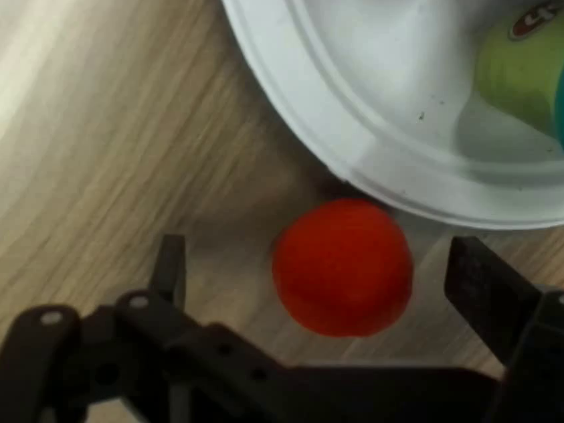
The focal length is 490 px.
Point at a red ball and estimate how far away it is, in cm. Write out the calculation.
Pixel: (344, 268)
Opposite edges: (313, 210), (375, 333)
Span in pixels = sqrt((375 - 313)^2 + (333 - 210)^2) = 138 px
Real span: about 4.1 cm
Distance from the camera = focal length * real span / span in pixels = 490 * 4.1 / 138 = 14.6 cm
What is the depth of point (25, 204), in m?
0.167
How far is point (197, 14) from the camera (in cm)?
15.2
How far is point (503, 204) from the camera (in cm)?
16.1
